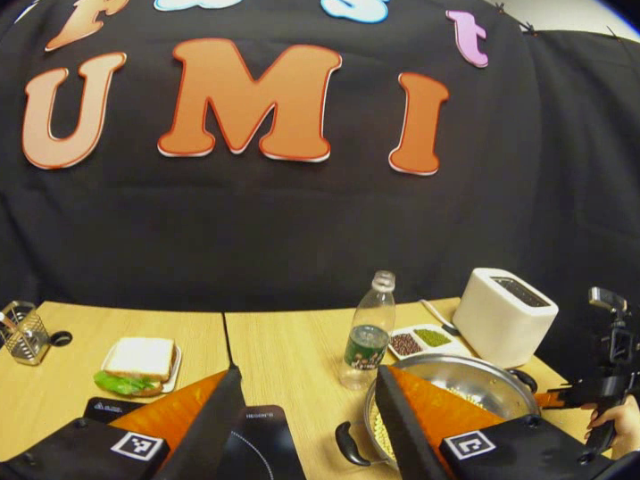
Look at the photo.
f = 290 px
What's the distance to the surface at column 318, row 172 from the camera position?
Around 22.8 inches.
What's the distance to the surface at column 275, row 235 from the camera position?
Around 24.2 inches.
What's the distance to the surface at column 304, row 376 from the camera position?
Around 17.0 inches.
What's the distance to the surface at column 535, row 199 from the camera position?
Around 30.9 inches.
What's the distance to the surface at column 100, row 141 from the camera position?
Around 16.8 inches.
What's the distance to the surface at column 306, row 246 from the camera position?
Around 25.4 inches.
